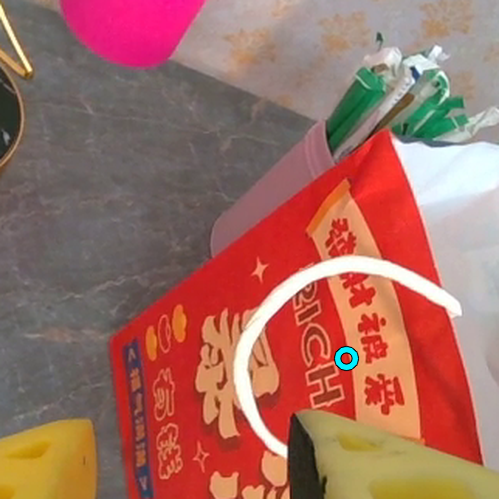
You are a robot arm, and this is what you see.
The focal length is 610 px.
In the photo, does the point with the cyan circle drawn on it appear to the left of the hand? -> no
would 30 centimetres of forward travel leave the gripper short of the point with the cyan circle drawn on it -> no
